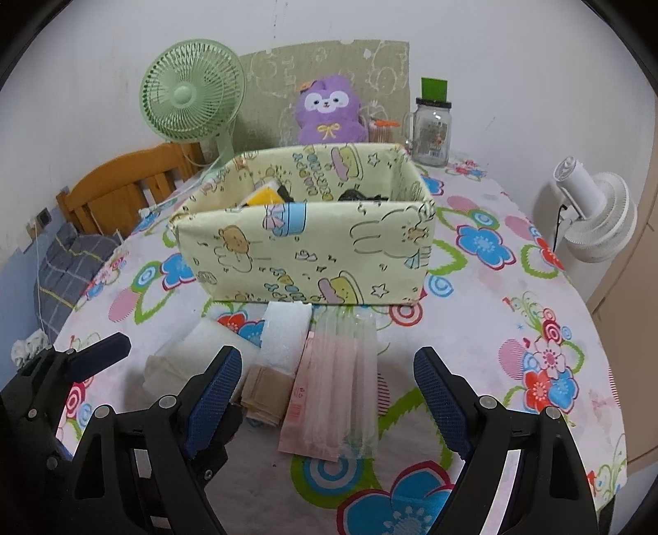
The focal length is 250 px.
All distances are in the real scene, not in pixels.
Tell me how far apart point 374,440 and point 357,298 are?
0.360 ft

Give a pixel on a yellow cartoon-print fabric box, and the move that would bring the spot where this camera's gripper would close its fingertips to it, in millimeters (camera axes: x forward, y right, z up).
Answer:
(313, 255), offset (42, -10, 54)

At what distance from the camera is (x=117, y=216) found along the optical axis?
71.6cm

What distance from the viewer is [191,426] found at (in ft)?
0.204

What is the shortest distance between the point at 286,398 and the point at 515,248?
0.996 feet

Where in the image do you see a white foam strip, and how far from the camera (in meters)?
(286, 333), 0.183 meters

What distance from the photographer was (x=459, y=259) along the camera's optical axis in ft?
0.801

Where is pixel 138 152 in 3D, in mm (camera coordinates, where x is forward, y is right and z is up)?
(548, -587, 402)

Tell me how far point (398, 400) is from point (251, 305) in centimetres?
15.0

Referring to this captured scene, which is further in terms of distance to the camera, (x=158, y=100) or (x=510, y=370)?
(x=158, y=100)

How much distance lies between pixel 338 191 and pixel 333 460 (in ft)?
0.872

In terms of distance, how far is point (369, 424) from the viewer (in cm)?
13.6

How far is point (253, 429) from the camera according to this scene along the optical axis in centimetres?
14.7

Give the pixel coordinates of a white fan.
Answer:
[592, 218]

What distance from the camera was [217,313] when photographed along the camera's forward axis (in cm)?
22.4

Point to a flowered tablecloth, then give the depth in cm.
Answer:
(514, 329), 17.6 cm

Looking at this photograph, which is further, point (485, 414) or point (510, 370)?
point (510, 370)

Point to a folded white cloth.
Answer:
(193, 350)

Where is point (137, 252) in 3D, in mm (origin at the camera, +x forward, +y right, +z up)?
(324, -307, 48)

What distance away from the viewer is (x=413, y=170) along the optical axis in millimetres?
184

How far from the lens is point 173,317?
0.734 ft

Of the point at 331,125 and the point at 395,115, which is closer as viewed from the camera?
the point at 331,125
